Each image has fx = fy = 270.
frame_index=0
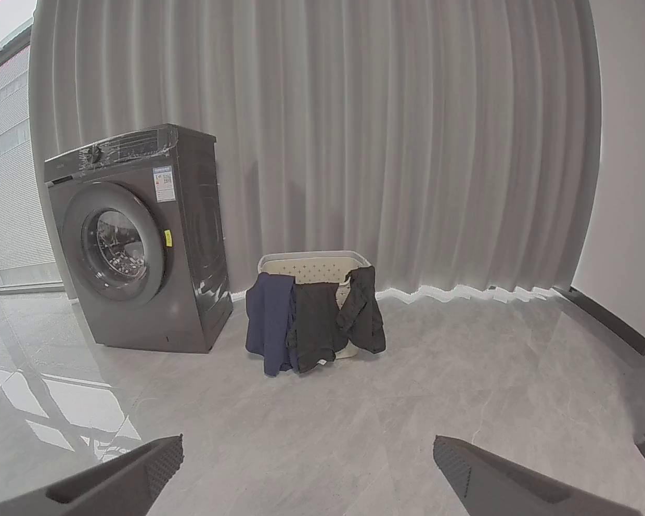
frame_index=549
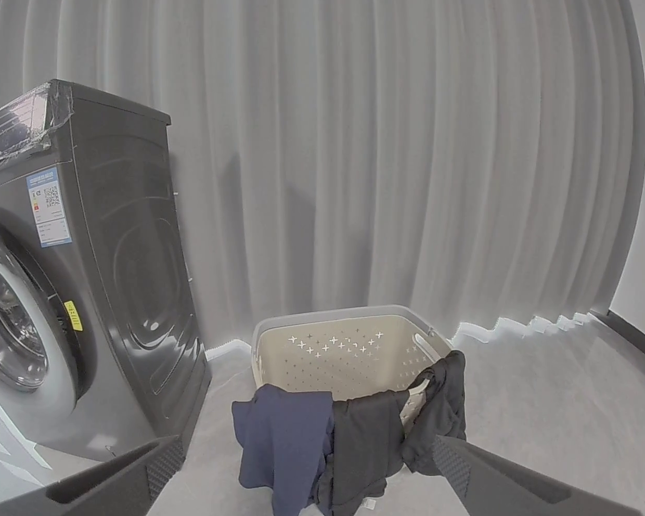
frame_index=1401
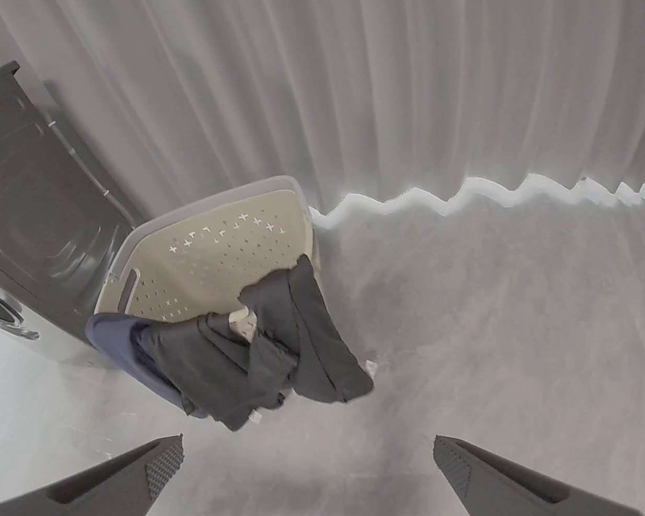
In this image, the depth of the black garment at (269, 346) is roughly 11.9 inches.
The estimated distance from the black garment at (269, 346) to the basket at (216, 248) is 13.0 inches.
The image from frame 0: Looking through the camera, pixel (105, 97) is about 42.6 inches away.
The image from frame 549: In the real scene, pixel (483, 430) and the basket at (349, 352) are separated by 19.4 inches, point to point.
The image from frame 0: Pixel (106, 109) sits 43.5 inches from the camera.
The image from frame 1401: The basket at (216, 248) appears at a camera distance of 22.1 inches.
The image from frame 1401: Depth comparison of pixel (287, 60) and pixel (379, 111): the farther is pixel (379, 111).
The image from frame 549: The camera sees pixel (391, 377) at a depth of 27.1 inches.
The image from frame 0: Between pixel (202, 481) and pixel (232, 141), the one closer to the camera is pixel (202, 481).
